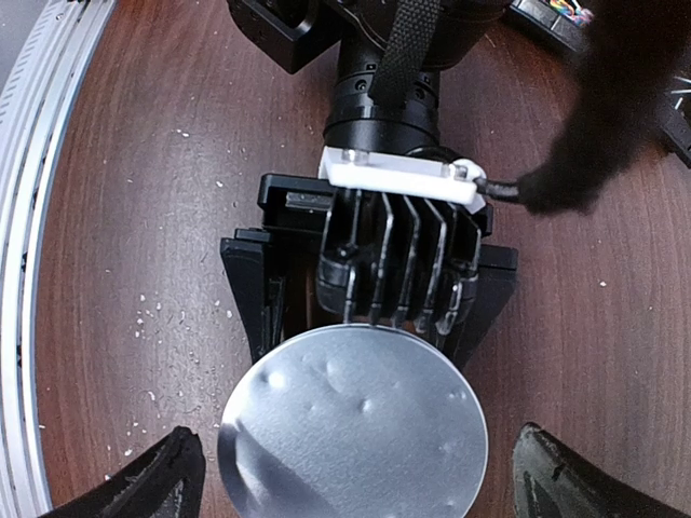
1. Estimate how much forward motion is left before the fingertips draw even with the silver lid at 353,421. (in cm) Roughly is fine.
1
